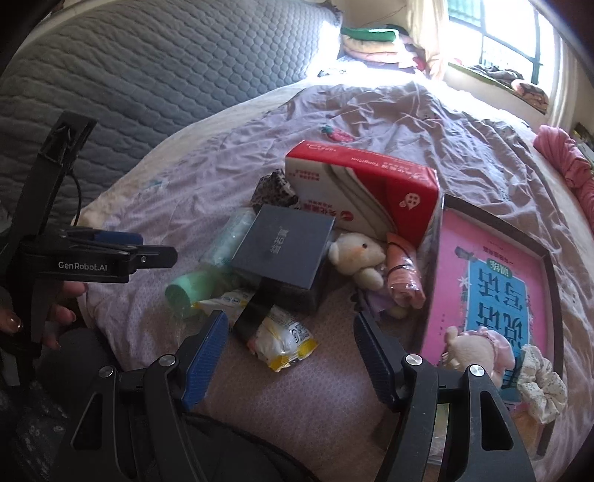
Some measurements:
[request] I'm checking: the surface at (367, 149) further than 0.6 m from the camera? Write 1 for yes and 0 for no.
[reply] 0
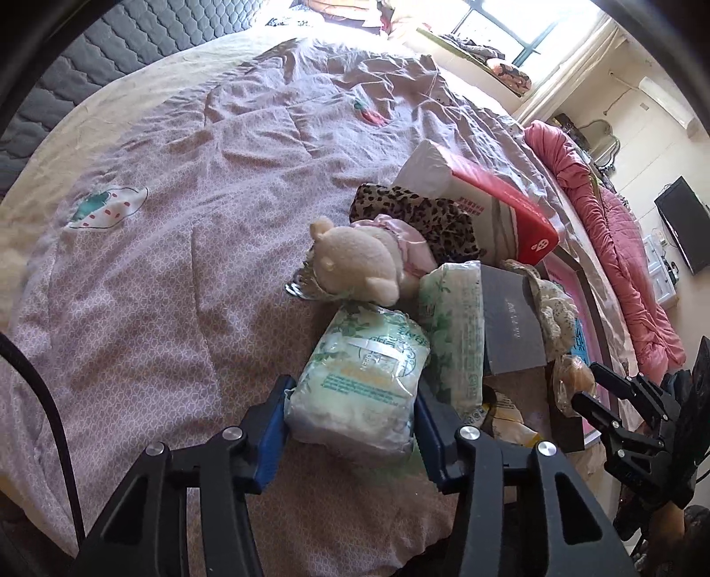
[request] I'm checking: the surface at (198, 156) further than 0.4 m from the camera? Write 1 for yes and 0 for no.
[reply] 0
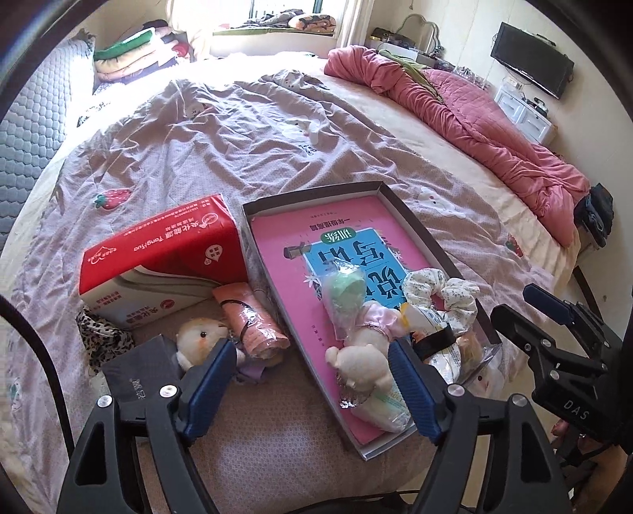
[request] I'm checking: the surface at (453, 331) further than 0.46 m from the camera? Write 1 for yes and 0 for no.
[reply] 0
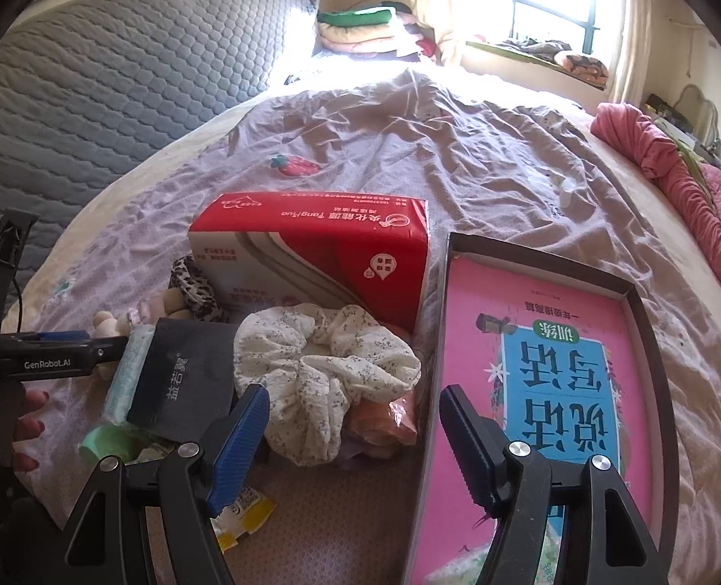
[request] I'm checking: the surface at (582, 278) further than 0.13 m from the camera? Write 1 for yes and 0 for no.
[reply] 1
